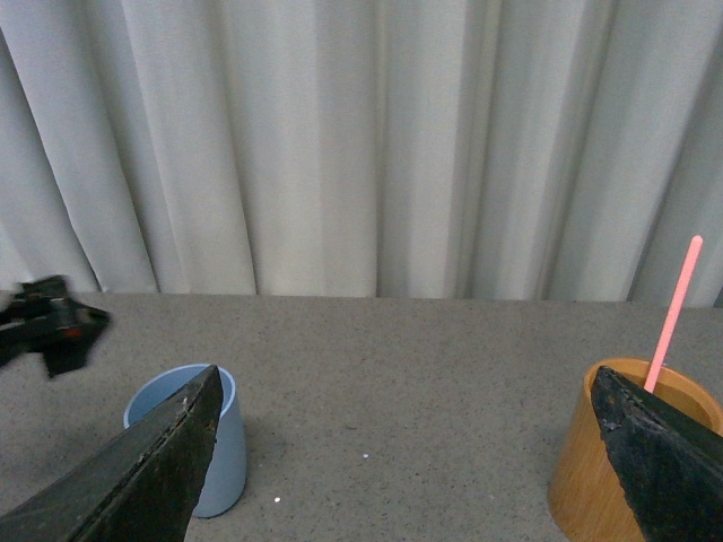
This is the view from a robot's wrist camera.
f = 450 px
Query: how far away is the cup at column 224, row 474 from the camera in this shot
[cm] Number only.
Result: 34
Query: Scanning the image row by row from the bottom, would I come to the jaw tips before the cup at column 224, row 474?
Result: no
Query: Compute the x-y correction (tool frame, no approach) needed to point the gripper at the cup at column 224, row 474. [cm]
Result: 11 to the left and 23 down
